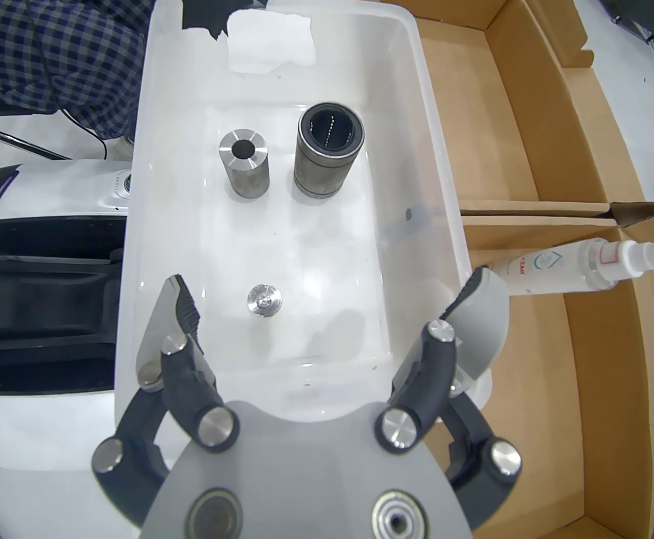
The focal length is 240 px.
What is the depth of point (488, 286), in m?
0.09
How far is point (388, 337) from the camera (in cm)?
23.1
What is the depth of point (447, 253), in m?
0.15
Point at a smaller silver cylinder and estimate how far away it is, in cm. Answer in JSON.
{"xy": [243, 150], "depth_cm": 20.0}
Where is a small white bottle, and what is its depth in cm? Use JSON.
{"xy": [537, 272], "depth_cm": 19.9}
